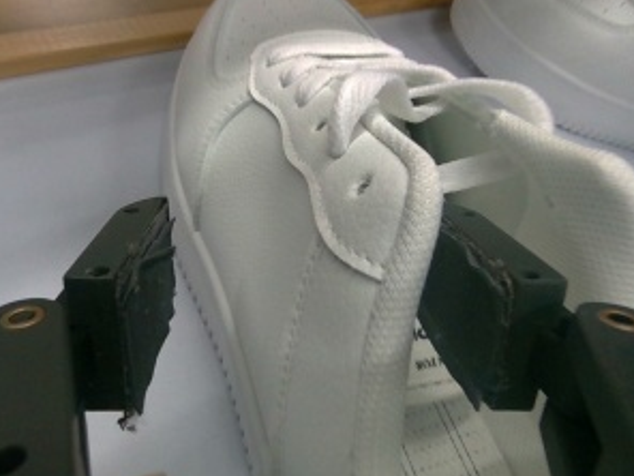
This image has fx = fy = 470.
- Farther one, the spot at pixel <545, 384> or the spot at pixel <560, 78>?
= spot at pixel <560, 78>
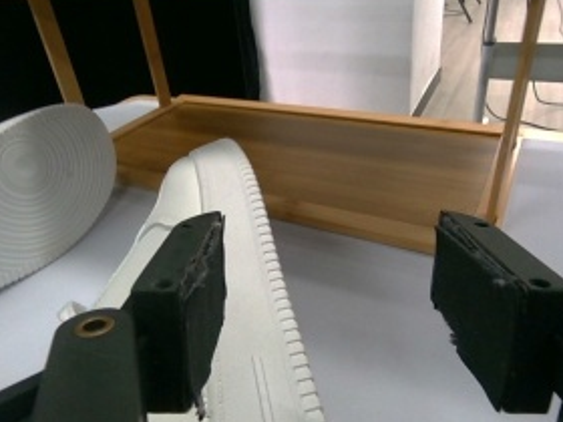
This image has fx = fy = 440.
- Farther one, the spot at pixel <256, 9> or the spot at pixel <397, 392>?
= spot at pixel <256, 9>
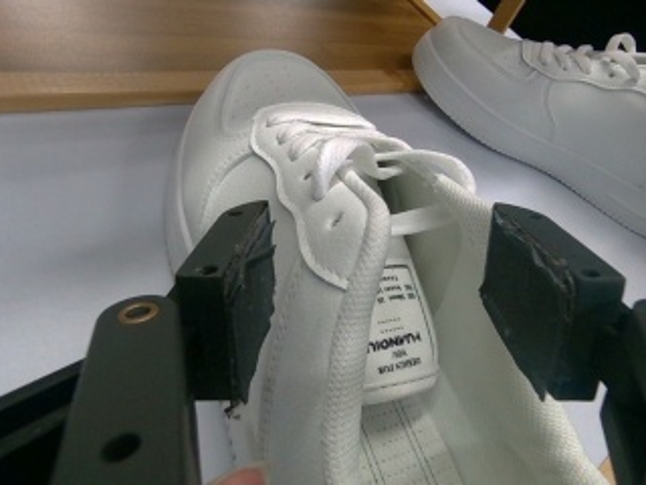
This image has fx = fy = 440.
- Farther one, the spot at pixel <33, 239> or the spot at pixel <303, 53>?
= spot at pixel <303, 53>
